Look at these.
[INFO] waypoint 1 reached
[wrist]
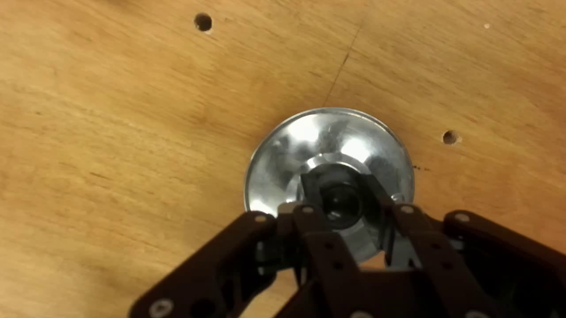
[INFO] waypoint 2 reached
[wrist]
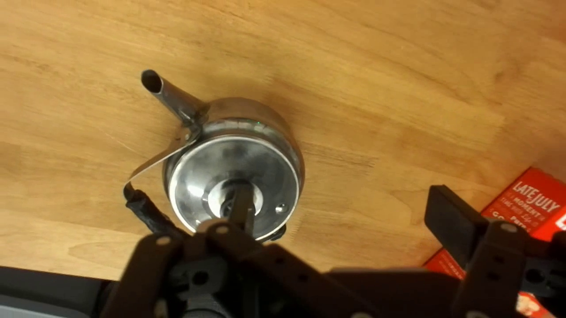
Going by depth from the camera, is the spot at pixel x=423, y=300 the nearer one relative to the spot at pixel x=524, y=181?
Yes
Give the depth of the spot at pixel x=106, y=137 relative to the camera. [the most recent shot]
About 28.0 centimeters.
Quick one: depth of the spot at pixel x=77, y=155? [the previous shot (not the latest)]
Roughly 19.0 centimeters.
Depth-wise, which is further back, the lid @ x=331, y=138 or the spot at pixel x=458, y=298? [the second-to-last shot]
The lid @ x=331, y=138 is further.
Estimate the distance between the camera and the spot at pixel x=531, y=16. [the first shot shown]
The spot at pixel x=531, y=16 sits about 17.4 centimeters away.
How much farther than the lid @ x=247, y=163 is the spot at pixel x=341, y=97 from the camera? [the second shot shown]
That's about 8.1 centimeters.
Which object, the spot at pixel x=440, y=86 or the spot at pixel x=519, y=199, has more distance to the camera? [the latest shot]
The spot at pixel x=519, y=199, it's more distant.
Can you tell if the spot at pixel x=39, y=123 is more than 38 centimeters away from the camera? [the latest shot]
No
